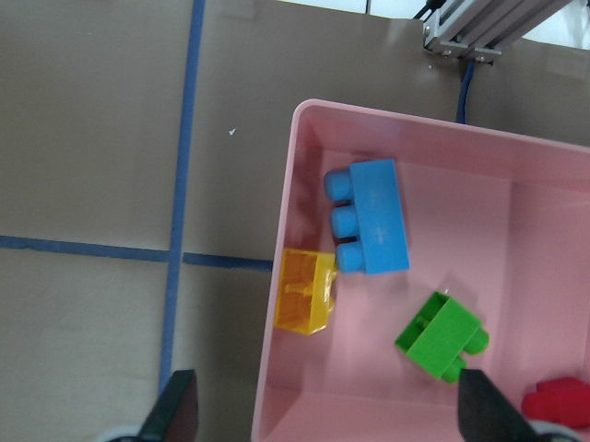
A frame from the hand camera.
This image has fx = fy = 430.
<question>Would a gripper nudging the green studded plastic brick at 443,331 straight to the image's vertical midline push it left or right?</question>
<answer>left</answer>
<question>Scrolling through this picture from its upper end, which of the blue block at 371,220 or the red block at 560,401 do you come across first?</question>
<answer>the blue block</answer>
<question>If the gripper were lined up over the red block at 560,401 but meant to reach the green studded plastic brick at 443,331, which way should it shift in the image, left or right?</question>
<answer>left</answer>
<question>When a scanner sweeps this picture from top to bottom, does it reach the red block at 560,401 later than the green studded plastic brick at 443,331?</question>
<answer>yes</answer>
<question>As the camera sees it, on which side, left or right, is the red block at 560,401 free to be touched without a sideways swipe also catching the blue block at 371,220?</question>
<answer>right</answer>
